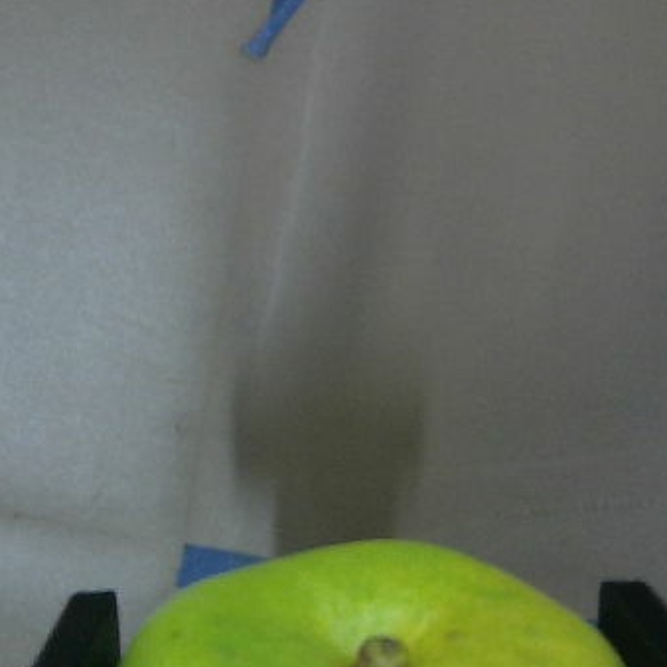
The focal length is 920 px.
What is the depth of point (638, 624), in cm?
12.7
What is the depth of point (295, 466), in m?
0.18
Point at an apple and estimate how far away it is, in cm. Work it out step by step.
Position in the image: (385, 650)
Edges: (127, 649), (612, 649)
Size in the image = 612 − 127 = 485 px
Real size ≈ 6.8 cm
Distance from the camera = focal length × real size / size in the image = 920 × 6.8 / 485 = 12.9 cm
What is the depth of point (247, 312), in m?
0.17
